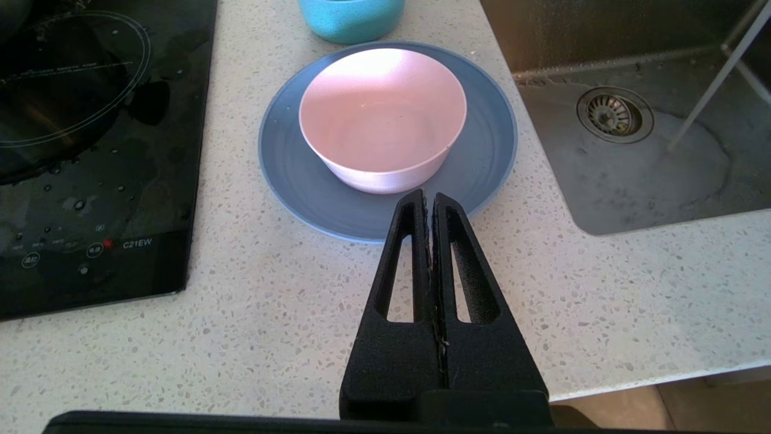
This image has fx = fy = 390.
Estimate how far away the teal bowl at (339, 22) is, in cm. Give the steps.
Physical size ≈ 8.8 cm
Endpoints: (305, 22), (399, 22)
Size in pixels = 399 - 305 = 94 px
Distance = focal length × physical size / size in pixels = 390 × 8.8 / 94 = 36.5 cm
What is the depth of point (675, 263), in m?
0.255
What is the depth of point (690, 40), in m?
0.654
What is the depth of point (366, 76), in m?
0.303
